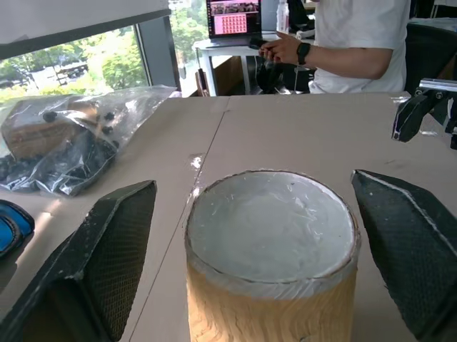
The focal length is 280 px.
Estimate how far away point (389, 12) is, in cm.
74.7
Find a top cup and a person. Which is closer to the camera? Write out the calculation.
Top cup: pixel (271, 249), depth ≈ 8.5 cm
Person: pixel (357, 35), depth ≈ 79.7 cm
Compare the depths: 8.5 < 79.7
Closer: top cup
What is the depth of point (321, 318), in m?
0.080
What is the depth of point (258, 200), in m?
0.101
